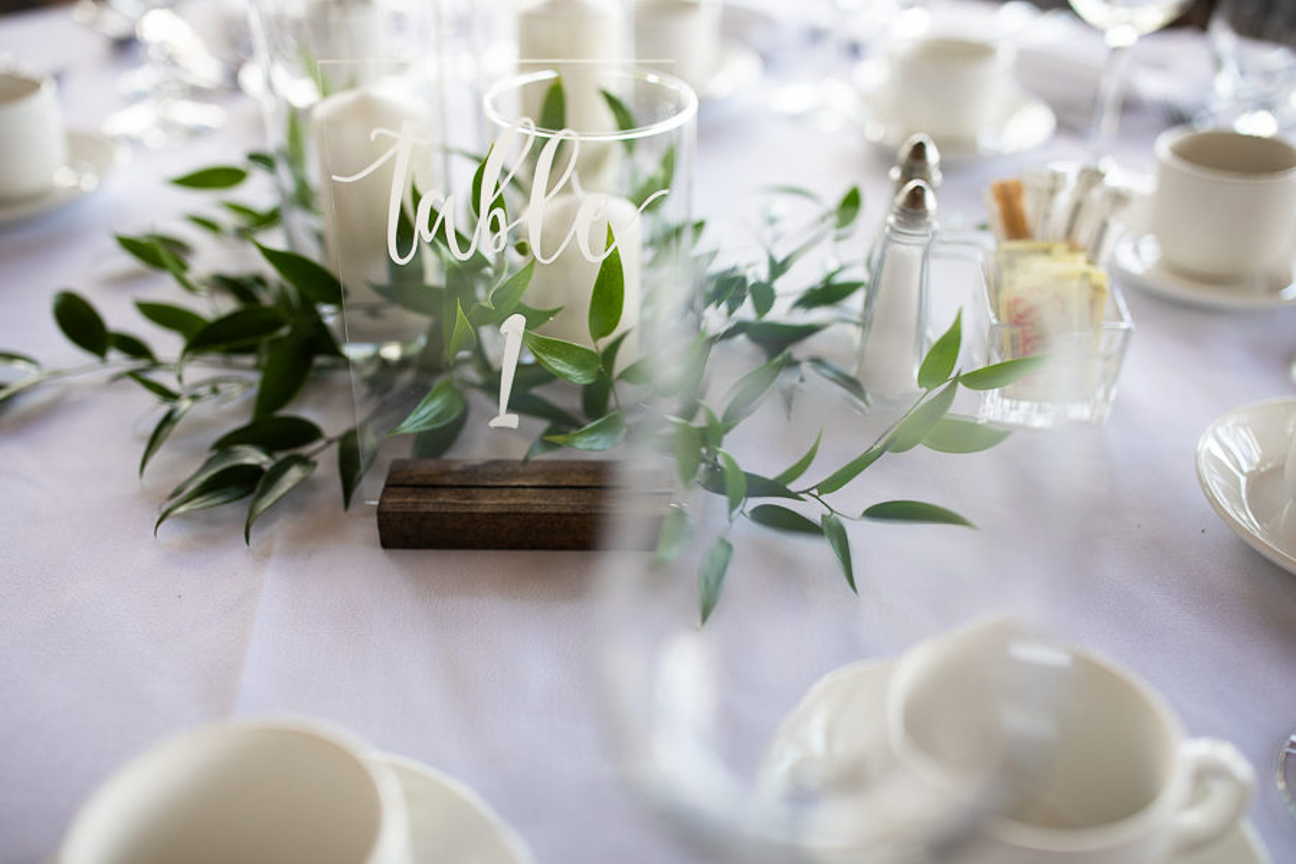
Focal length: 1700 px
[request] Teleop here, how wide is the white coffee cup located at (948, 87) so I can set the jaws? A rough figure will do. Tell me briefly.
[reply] Looks like 78mm.
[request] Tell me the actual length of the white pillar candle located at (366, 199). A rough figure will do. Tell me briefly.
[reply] Roughly 117mm.
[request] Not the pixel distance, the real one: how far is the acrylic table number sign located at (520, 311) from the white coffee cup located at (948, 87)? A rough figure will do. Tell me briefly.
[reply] It's about 447mm.
